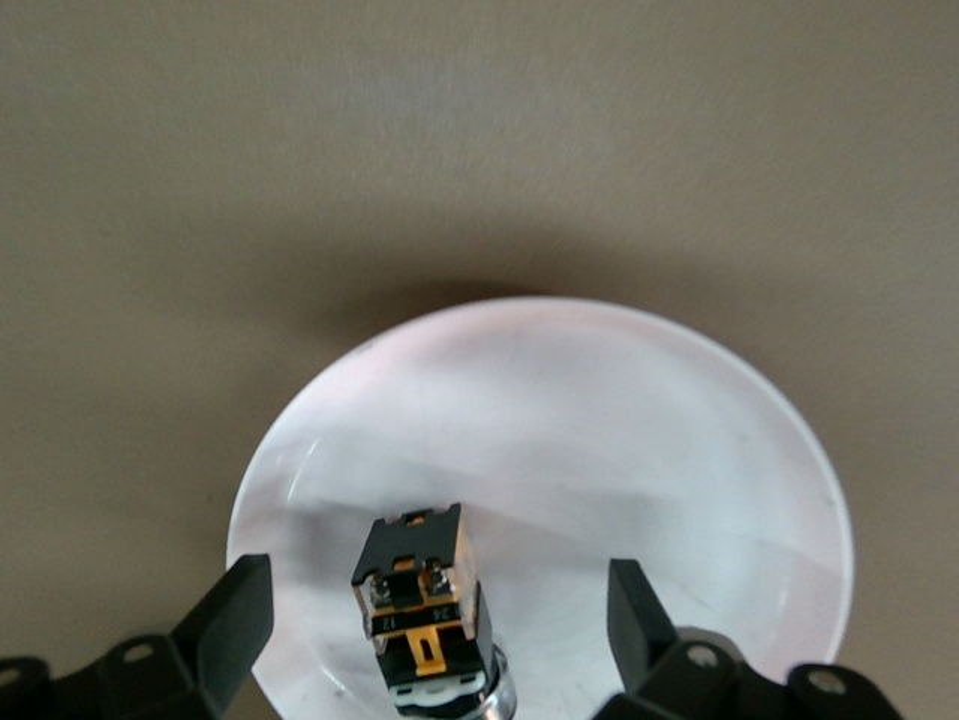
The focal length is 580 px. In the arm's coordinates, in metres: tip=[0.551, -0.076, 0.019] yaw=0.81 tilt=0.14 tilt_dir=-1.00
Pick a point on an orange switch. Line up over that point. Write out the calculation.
Orange switch: at (429, 617)
Where the gripper would land: (445, 573)
Offset right in the picture ~ -0.004 m
Offset up in the picture ~ -0.008 m
Picture right, in the arm's axes = (cos(yaw), sin(yaw)) = (cos(0.81), sin(0.81)) = (0.689, 0.724)
Picture up, in the arm's axes = (-sin(yaw), cos(yaw)) = (-0.724, 0.689)
Move = offset right * picture right + offset up * picture up = -0.004 * (0.689, 0.724) + (-0.008) * (-0.724, 0.689) = (0.003, -0.008) m
Target = tip + move = (0.551, -0.076) + (0.003, -0.008) = (0.554, -0.084) m
Length of the move = sqrt(0.003**2 + (-0.008)**2) = 0.009 m
Lined up to begin with (within 0.02 m)? 0.009 < 0.02, so yes
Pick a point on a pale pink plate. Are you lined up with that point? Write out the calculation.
Pale pink plate: at (600, 435)
Where the gripper would land: (445, 573)
Offset right in the picture ~ 0.045 m
Offset up in the picture ~ 0.034 m
Picture right, in the arm's axes = (cos(yaw), sin(yaw)) = (cos(0.81), sin(0.81)) = (0.689, 0.724)
Picture up, in the arm's axes = (-sin(yaw), cos(yaw)) = (-0.724, 0.689)
Move = offset right * picture right + offset up * picture up = 0.045 * (0.689, 0.724) + 0.034 * (-0.724, 0.689) = (0.006, 0.056) m
Target = tip + move = (0.551, -0.076) + (0.006, 0.056) = (0.557, -0.020) m
Length of the move = sqrt(0.006**2 + 0.056**2) = 0.056 m
Lined up (within 0.02 m)? 0.056 >= 0.02, so no
